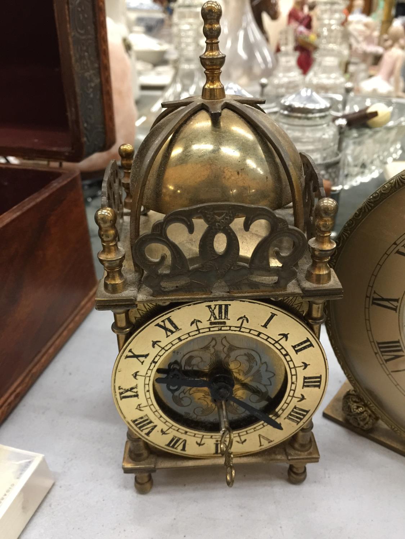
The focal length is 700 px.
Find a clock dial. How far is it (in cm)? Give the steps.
Location: (207, 355)
Edges: (113, 389), (325, 365)
Apparent span = √((325 - 113)² + (389 - 365)²) = 213 px
True span ≈ 7.5 cm
Distance from the camera = focal length × true span / apparent span = 700 × 7.5 / 213 = 24.6 cm
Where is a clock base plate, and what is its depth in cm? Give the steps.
Location: (187, 462)
Edges: (122, 468), (318, 455)
Apparent span = √((318 - 122)² + (468 - 455)²) = 196 px
True span ≈ 7.2 cm
Distance from the camera = focal length × true span / apparent span = 700 × 7.2 / 196 = 25.7 cm
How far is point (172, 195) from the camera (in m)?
0.228
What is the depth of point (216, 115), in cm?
22.8
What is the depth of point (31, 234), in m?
0.298
